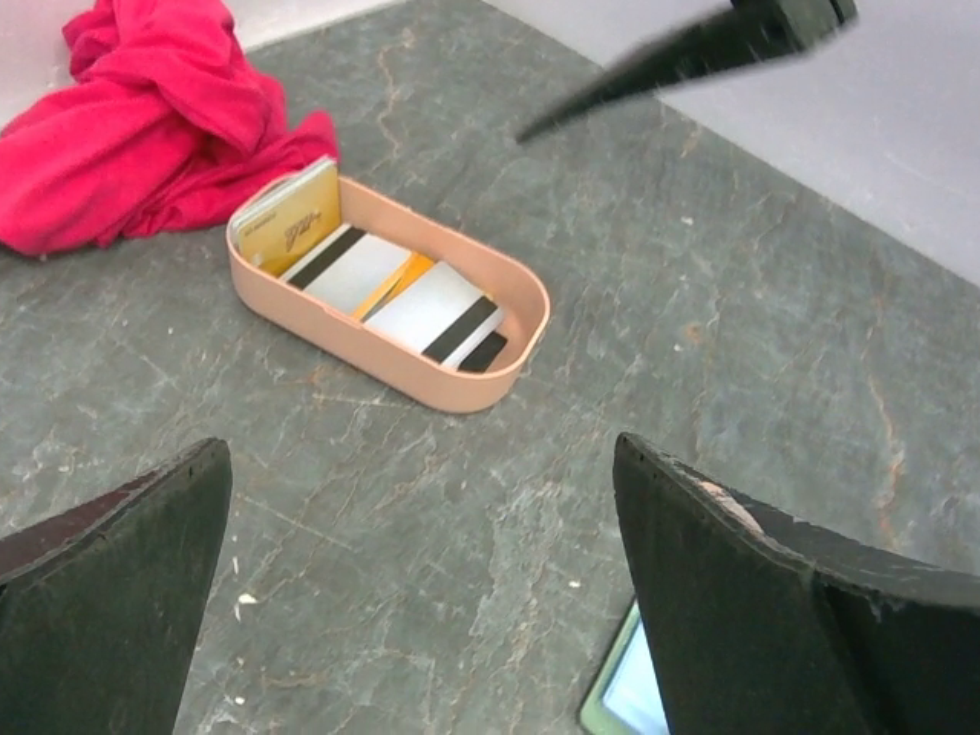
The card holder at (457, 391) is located 0.209 metres from the end effector's fingertips.
